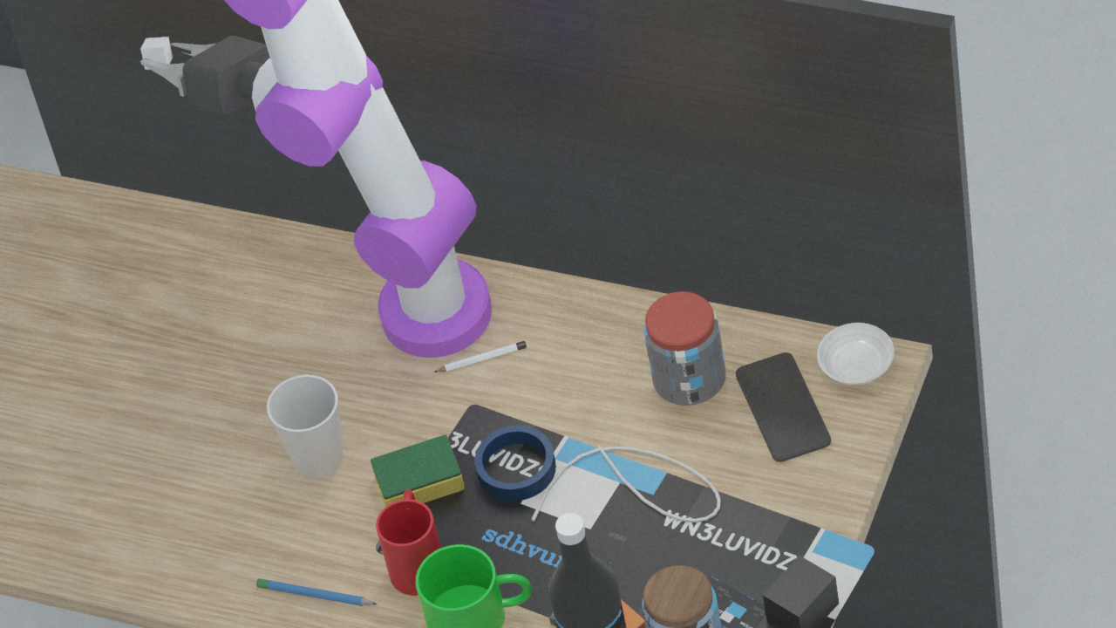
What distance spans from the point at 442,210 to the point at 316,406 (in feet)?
0.908

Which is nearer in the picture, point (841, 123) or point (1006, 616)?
point (841, 123)

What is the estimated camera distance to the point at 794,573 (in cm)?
460.4

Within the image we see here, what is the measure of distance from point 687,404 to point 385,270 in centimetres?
39.2

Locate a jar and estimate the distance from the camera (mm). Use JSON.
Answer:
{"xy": [684, 348], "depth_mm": 4758}

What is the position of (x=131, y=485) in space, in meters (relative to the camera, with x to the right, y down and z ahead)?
(-0.510, 0.205, 4.876)

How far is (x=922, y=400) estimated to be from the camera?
5167 millimetres

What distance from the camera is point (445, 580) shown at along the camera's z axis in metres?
4.697

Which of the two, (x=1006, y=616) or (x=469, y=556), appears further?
(x=1006, y=616)

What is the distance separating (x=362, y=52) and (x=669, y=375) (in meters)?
0.530

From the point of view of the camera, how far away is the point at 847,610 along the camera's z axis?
5.605m

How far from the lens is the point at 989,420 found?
5.872 m

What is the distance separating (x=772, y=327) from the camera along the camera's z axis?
192.98 inches

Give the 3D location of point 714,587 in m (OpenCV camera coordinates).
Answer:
(0.179, 0.313, 4.670)

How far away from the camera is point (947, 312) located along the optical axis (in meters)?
5.008

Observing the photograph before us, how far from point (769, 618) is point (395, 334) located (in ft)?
2.042

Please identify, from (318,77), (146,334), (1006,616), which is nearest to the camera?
(318,77)

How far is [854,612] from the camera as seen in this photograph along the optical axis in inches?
220.62
